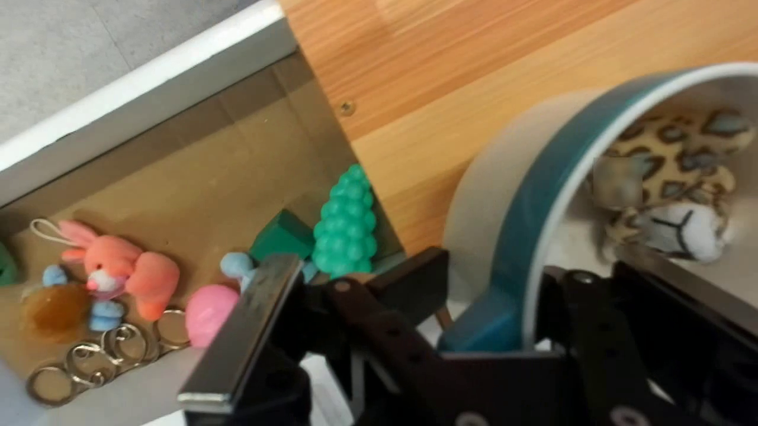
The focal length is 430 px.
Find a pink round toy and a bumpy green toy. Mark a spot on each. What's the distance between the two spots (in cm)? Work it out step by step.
Pink round toy: pixel (210, 313), depth ≈ 29.5 cm
Bumpy green toy: pixel (346, 228), depth ≈ 28.1 cm
Offset in the image plane ≈ 11.0 cm
Depth offset = 29.5 − 28.1 = 1.4 cm
Straight-line distance = √(offset in the image plane² + depth offset²) = √(11.0² + 1.4²) = 11.1 cm
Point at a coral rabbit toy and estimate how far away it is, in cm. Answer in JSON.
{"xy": [134, 270], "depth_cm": 29.4}
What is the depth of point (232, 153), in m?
0.294
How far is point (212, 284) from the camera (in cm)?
31.6
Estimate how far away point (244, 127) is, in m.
0.290
